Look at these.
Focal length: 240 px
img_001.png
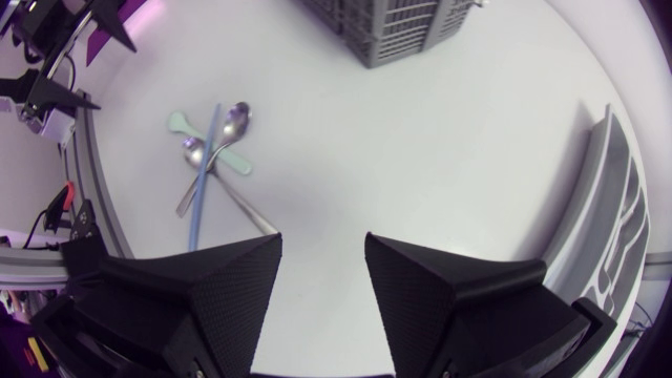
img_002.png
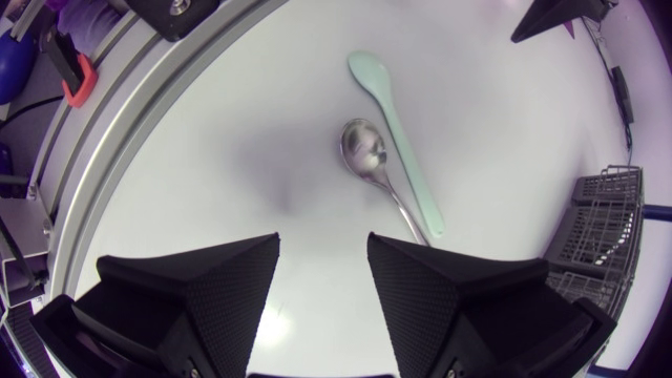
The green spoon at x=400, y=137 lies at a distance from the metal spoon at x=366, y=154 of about 3.2 centimeters.
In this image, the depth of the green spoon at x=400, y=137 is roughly 15.0 centimeters.
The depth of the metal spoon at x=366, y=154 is 13.6 centimeters.
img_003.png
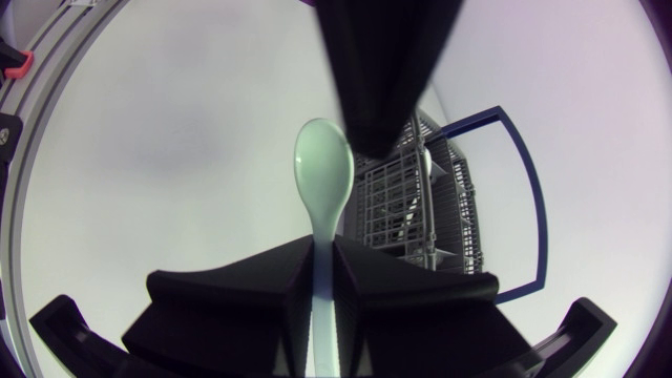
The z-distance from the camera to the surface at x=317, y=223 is 9.7 centimeters.
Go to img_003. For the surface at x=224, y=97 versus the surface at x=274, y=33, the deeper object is the surface at x=274, y=33.
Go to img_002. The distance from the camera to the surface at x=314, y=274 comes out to 14.0 centimeters.
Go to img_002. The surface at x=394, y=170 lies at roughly 15.0 centimeters from the camera.
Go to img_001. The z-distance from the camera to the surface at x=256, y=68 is 23.4 centimeters.
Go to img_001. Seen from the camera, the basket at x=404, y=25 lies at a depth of 16.8 centimeters.
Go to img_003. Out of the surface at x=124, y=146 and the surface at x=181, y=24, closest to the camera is the surface at x=124, y=146.
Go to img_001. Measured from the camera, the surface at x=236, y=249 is 8.5 centimeters away.
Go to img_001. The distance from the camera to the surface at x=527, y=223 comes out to 17.7 centimeters.
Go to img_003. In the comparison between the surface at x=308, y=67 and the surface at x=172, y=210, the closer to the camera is the surface at x=172, y=210.
